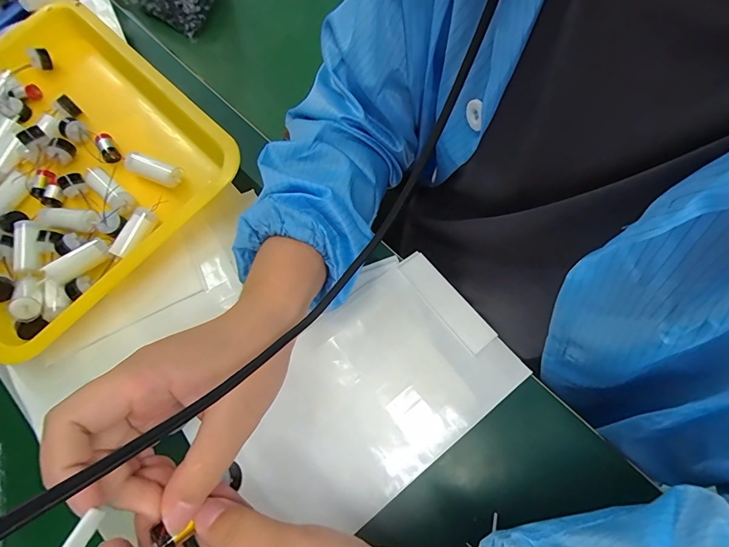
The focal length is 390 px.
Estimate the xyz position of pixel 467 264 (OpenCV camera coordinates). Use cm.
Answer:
(9.3, -0.8, 35.3)

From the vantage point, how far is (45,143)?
0.373 metres

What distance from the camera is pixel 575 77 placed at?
0.190 metres

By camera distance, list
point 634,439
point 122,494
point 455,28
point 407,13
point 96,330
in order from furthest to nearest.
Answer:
point 96,330
point 634,439
point 407,13
point 455,28
point 122,494

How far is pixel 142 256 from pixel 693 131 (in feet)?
1.176

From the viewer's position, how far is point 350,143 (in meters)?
0.343

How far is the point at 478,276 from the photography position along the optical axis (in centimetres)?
34.5

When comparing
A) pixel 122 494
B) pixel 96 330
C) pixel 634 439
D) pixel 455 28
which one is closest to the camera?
pixel 122 494

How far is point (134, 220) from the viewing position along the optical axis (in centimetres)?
34.0

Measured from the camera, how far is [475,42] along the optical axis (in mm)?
213

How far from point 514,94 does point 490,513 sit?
1.002 ft

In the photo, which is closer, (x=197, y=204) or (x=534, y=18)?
(x=534, y=18)

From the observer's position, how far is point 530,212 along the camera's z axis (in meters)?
0.251

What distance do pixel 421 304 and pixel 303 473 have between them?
170 mm

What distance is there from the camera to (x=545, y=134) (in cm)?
21.9

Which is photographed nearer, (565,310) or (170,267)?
(565,310)

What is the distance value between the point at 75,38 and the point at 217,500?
1.722 ft

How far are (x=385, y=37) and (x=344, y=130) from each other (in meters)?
0.076

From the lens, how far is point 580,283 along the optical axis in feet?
0.758

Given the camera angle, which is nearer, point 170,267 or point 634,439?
point 634,439

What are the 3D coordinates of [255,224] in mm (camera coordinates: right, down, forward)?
(-82, -37, 295)

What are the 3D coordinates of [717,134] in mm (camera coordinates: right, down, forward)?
(135, -53, 150)

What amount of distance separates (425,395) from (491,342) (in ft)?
0.249
